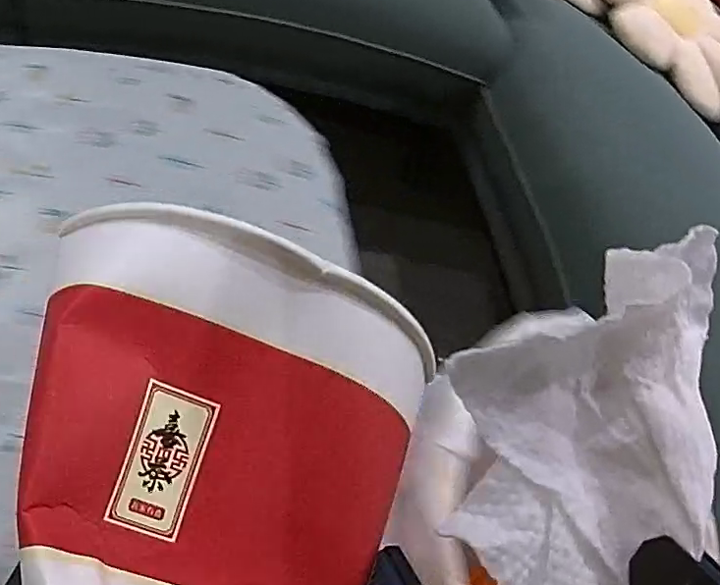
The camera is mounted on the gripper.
Depth-wise, pixel [467, 245] exceeds pixel [454, 114] by 0.190 metres.
Between pixel [101, 392] and pixel [324, 264], the one more in the foreground is pixel [101, 392].
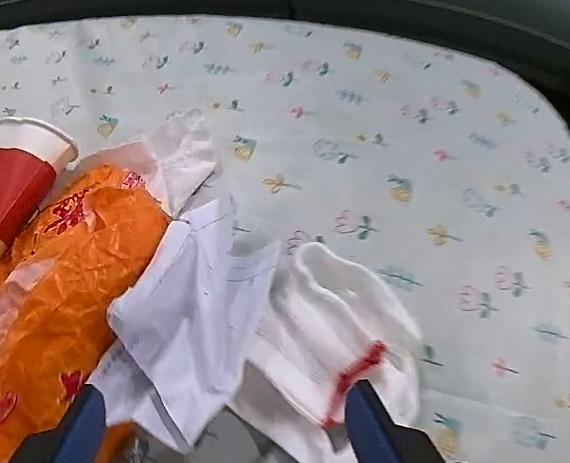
Depth-wise, pixel [282, 381] exceeds pixel [202, 366] by 0.028 metres.
Between pixel [142, 376] and pixel [230, 78], the one more in the foreground is pixel [142, 376].
